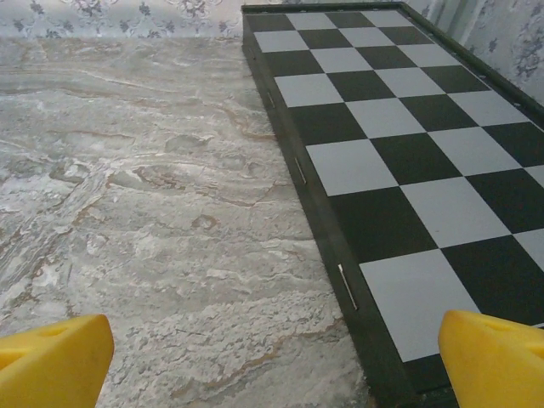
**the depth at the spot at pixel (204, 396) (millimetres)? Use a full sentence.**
The camera is separated from the spot at pixel (204, 396) by 142 mm.

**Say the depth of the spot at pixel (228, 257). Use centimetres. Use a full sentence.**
From the lens, the spot at pixel (228, 257) is about 18.8 cm away.

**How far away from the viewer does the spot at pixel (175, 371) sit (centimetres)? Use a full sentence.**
From the viewpoint of this photo, the spot at pixel (175, 371) is 14.8 cm away.

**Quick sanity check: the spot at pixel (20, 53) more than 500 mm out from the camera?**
no

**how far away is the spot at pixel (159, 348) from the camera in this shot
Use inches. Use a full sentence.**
The camera is separated from the spot at pixel (159, 348) by 6.1 in.

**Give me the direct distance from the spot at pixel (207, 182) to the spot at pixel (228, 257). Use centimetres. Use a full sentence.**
The Euclidean distance from the spot at pixel (207, 182) to the spot at pixel (228, 257) measures 6.2 cm.

